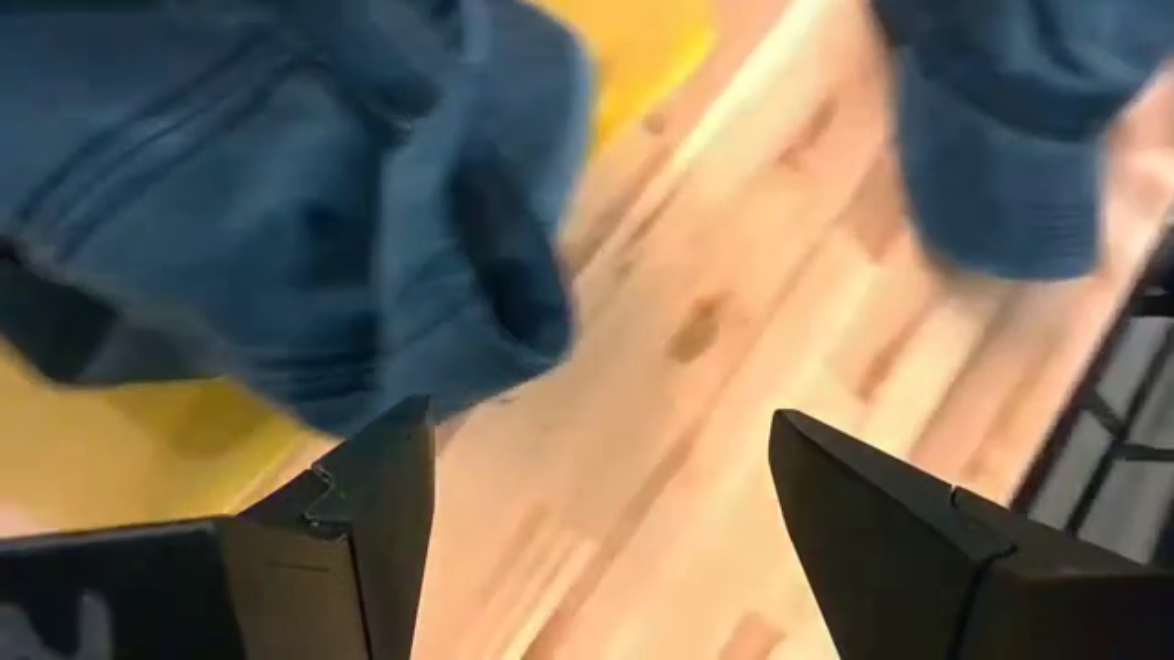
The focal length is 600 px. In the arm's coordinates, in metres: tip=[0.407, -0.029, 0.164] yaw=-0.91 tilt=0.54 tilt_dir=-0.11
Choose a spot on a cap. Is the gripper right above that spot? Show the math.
Cap: at (276, 202)
Going straight down, the gripper lands at: (475, 389)
Gap right in the image ~ -0.068 m
Gap up in the image ~ 0.051 m
Image right, in the arm's axes = (cos(yaw), sin(yaw)) = (cos(-0.91), sin(-0.91)) = (0.614, -0.790)
Image up, in the arm's axes = (-sin(yaw), cos(yaw)) = (0.790, 0.614)
Move = gap right * image right + gap up * image up = -0.068 * (0.614, -0.790) + 0.051 * (0.790, 0.614) = (-0.001, 0.085) m
New position = tip + move = (0.407, -0.029) + (-0.001, 0.085) = (0.406, 0.056) m
Length of the move = sqrt((-0.001)**2 + 0.085**2) = 0.085 m
Lined up (within 0.02 m)? 0.085 >= 0.02, so no
